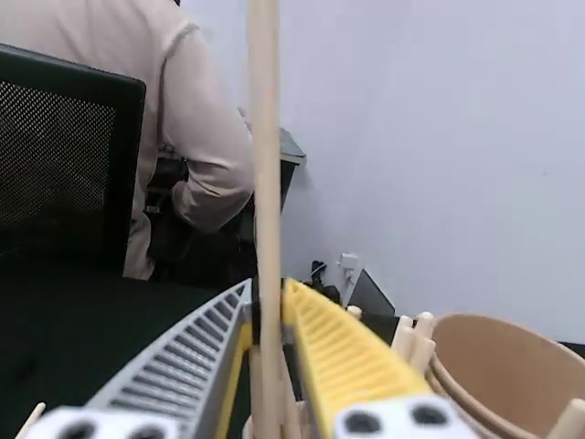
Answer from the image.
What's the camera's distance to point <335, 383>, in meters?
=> 0.09 m.
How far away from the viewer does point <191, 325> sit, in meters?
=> 0.10 m.
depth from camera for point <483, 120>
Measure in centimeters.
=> 91 cm.
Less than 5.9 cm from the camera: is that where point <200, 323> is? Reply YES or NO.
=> NO.
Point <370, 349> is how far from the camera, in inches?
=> 4 in.
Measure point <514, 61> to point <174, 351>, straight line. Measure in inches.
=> 38 in.
